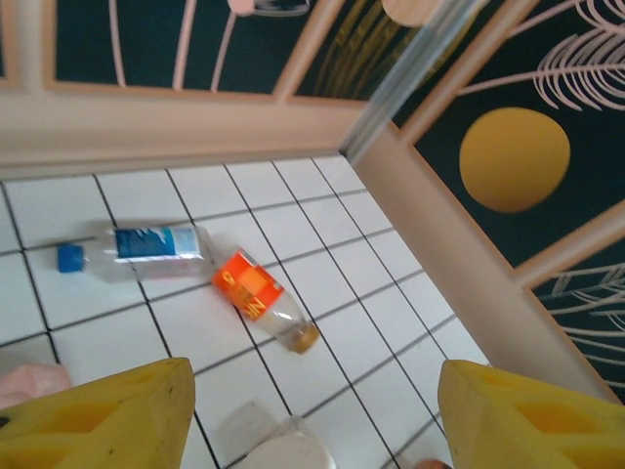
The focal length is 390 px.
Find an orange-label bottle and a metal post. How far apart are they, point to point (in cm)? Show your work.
Orange-label bottle: at (262, 298), depth: about 46.5 cm
Metal post: at (410, 78), depth: about 74.5 cm
Offset across the image: about 45.6 cm
Depth offset = 74.5 - 46.5 = 28.0 cm
Distance = sqrt(offset across the image^2 + depth offset^2) = sqrt(45.6^2 + 28.0^2) = 53.5 cm
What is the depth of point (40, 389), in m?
0.307
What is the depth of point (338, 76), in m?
0.678
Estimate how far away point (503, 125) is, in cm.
65.7
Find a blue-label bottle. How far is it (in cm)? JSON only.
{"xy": [137, 252], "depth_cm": 42.1}
